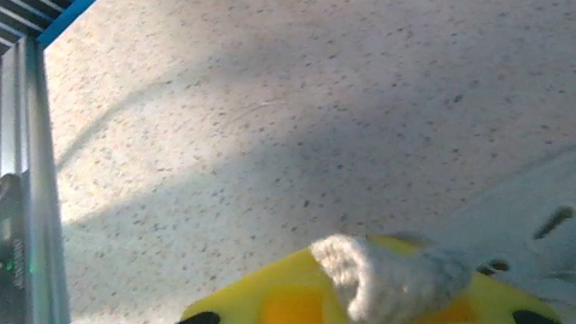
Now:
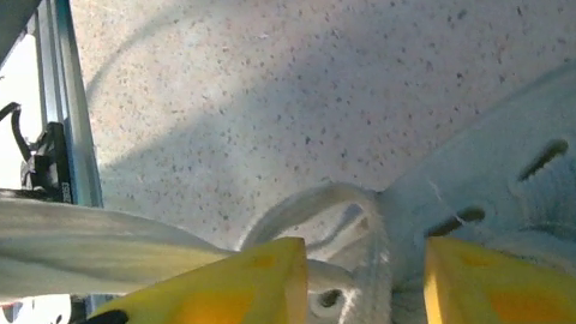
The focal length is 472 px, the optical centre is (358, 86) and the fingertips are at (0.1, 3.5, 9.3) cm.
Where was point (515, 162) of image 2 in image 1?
[529, 223]
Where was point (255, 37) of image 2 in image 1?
[254, 104]
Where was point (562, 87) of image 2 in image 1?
[564, 163]
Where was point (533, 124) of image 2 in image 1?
[542, 193]
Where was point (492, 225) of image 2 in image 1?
[518, 273]
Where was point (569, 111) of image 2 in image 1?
[573, 183]
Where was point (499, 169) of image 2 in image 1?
[516, 229]
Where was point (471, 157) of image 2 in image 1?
[490, 218]
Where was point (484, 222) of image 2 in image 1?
[511, 271]
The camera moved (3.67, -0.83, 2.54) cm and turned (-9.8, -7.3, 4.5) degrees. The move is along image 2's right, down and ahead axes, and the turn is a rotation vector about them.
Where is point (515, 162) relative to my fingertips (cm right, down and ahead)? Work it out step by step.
Same point in image 1: (529, 223)
Lens distortion: small
Without the rotation = (529, 223) rotated by (9.8, 7.3, -4.5) degrees = (601, 128)
Parallax in x = 601 - 515 = 86 px
Pixels from centre = 601 - 358 = 243 px
Depth = (focal length * move right - pixels from centre * move ahead) / parallax = (472 * 3.67 - 243 * 2.54) / 86 = (1732.24 - 617.22) / 86 = 1115.02 / 86 = 13.0 cm
Right of the camera = (x - centre x) * depth / focal length = (515 - 358) * 13.0 / 472 = 4.3 cm
Down from the camera = (y - centre y) * depth / focal length = (162 - 86) * 13.0 / 472 = 2.1 cm
Offset = (right, down, depth) - fingertips = (4.3, 2.1, 13.0) - (0.1, 3.5, 9.3) = (4.2, -1.4, 3.7) cm
Between the fingers? no
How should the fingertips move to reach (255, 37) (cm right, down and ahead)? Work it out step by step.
Same point in image 1: (254, 104)
Lens distortion: small
Without the rotation = (254, 104) rotated by (9.8, 7.3, -4.5) degrees = (314, 29)
Parallax in x = 314 - 255 = 59 px
Pixels from centre = 314 - 358 = -44 px
Depth = (focal length * move right - pixels from centre * move ahead) / parallax = (472 * 3.67 - (-44) * 2.54) / 59 = (1732.24 - (-111.76)) / 59 = 1844 / 59 = 31.3 cm
Right of the camera = (x - centre x) * depth / focal length = (255 - 358) * 31.3 / 472 = -6.8 cm
Down from the camera = (y - centre y) * depth / focal length = (37 - 86) * 31.3 / 472 = -3.2 cm
Offset = (right, down, depth) - fingertips = (-6.8, -3.2, 31.3) - (0.1, 3.5, 9.3) = (-6.9, -6.7, 22.0) cm
Between the fingers? no
